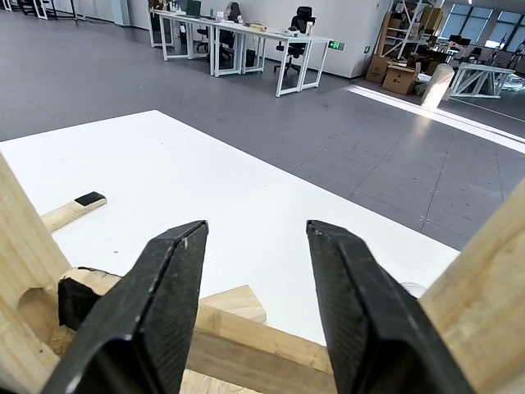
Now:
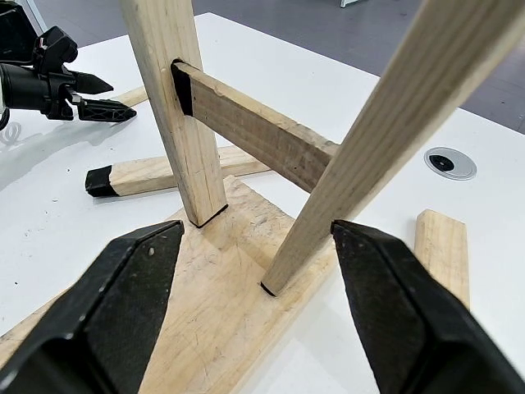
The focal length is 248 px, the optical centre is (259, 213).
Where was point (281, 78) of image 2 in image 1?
[234, 191]
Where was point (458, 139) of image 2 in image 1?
[420, 268]
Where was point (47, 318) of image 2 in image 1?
on the gripper
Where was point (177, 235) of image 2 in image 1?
on the gripper
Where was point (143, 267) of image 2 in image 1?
on the gripper
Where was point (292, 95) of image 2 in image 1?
[247, 213]
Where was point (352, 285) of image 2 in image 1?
on the gripper
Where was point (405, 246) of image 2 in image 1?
on the gripper
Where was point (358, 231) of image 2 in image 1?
on the gripper
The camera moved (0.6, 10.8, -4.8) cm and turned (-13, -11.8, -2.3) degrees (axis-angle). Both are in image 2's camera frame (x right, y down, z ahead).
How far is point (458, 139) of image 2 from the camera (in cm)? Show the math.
In image 1: (420, 268)
Lens distortion: small
With the camera's turn undone = (420, 268) rotated by (13, 11.8, 2.3) degrees = (497, 224)
Shift in y = 224 - 139 = 85 px
Pixels from centre = 224 - 213 = 11 px
Depth = (focal length * move down - pixels from centre * move ahead) / shift = (248 * 10.8 - 11 * (-4.8)) / 85 = (2678.4 - (-52.8)) / 85 = 2731.2 / 85 = 32.1 cm
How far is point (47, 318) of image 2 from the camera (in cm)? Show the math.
In image 1: it moves with the camera, so can't triangulate
Estimated depth: about 5.2 cm
